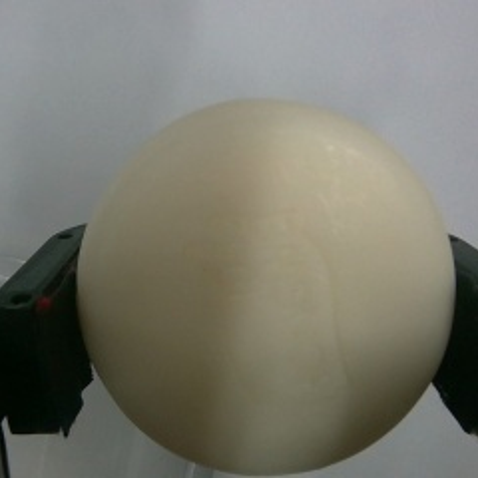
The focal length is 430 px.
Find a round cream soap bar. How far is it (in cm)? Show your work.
Pixel: (267, 267)
Endpoints: (78, 286), (453, 286)
Size in the image = 453 - 78 = 375 px
Physical size ≈ 6.5 cm
Distance = focal length · physical size / size in the image = 430 · 6.5 / 375 = 7.5 cm
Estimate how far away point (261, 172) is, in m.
0.07
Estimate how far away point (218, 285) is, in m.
0.07
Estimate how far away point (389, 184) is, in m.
0.07
